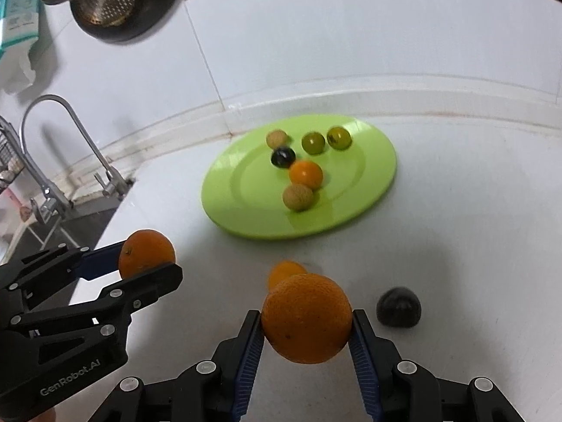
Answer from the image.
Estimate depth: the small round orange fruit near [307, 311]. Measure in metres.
0.097 metres or so.
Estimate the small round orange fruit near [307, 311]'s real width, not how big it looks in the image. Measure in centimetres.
I'd estimate 3.6 centimetres.
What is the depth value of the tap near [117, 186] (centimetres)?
Close to 38.6 centimetres.
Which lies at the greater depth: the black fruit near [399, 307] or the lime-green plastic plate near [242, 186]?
It's the lime-green plastic plate.
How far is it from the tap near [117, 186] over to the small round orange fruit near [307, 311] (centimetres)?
Looks like 46.3 centimetres.
